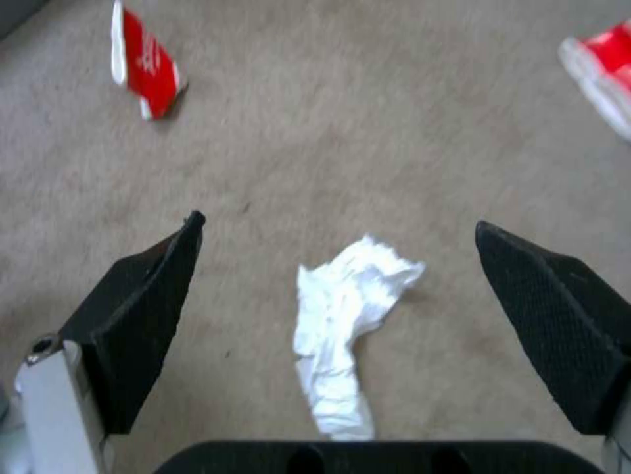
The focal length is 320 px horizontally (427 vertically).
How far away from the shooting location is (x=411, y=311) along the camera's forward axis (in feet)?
1.054

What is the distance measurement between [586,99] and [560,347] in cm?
50.2

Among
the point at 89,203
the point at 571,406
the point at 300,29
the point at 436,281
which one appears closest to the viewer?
the point at 571,406

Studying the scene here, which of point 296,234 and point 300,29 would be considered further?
point 300,29

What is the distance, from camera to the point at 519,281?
0.321 feet

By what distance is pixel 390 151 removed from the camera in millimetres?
424

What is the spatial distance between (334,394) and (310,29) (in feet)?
1.591

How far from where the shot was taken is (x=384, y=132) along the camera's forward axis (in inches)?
17.33

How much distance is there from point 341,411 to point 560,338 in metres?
0.215

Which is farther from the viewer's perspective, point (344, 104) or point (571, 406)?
point (344, 104)

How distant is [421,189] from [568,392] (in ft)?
1.074

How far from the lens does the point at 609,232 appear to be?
0.344 m

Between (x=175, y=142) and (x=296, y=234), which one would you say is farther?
(x=175, y=142)

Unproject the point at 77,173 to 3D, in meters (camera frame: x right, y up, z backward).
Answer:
(-0.344, 0.073, -0.455)

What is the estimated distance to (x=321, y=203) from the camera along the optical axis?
396mm

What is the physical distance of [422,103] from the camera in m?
0.461

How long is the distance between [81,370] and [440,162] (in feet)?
1.346

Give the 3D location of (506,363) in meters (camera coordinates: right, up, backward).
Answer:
(0.174, -0.084, -0.291)

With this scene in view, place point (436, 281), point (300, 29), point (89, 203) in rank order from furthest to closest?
1. point (300, 29)
2. point (89, 203)
3. point (436, 281)

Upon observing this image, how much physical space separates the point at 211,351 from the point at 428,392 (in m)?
0.211

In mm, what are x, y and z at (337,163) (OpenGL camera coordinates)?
(28, 76, -422)

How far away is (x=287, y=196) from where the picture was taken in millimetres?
405

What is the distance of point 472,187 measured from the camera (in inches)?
15.15
